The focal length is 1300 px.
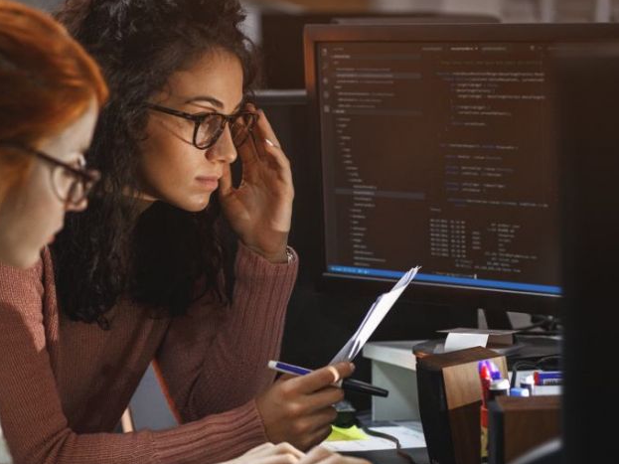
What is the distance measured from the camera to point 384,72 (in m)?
1.69

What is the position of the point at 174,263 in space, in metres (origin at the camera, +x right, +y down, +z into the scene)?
(-0.18, 0.04, 1.68)

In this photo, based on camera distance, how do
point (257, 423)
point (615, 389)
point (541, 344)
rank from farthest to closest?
point (541, 344) → point (257, 423) → point (615, 389)

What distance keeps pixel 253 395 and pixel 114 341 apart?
0.20m

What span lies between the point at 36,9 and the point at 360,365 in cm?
94

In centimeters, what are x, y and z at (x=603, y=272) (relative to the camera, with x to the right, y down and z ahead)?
(19, 3, 84)

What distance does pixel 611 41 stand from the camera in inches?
58.6

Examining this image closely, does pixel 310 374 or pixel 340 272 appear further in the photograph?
pixel 340 272

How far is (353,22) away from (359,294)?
0.39 m

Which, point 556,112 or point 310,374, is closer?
point 556,112

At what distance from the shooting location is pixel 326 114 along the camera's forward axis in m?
1.76

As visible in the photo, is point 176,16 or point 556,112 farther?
point 176,16

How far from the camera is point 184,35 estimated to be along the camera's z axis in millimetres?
1585

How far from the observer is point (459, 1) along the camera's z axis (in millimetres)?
6099

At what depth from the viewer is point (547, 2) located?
418 centimetres

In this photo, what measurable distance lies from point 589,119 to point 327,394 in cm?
72

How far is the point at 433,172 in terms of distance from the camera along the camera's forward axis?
1672 millimetres

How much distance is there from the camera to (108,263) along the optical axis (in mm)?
1574

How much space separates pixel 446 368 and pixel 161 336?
0.45 metres

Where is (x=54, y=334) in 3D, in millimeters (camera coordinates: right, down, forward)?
(-302, 121, 1522)

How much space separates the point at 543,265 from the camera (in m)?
1.62

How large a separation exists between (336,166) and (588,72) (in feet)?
3.13

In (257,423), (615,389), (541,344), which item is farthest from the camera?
(541,344)
